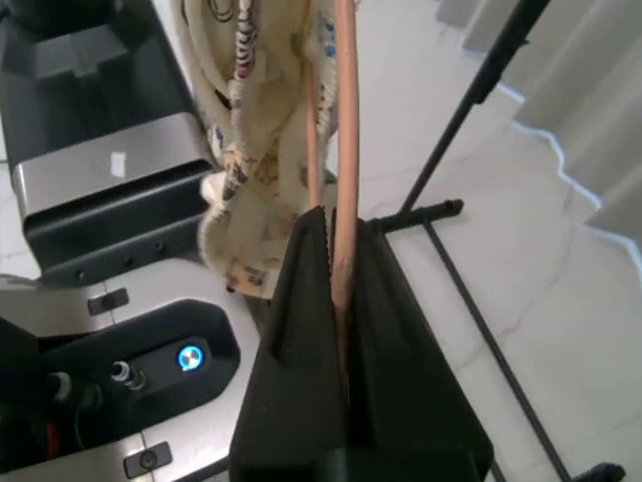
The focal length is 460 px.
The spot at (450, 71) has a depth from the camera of 159.9 centimeters.
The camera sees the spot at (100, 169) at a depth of 33.2 centimeters.
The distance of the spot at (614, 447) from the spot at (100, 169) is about 123.1 centimeters.
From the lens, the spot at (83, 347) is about 28.8 centimeters away.
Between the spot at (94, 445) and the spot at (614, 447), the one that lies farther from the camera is the spot at (614, 447).
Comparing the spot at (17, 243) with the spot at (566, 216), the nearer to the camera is the spot at (17, 243).
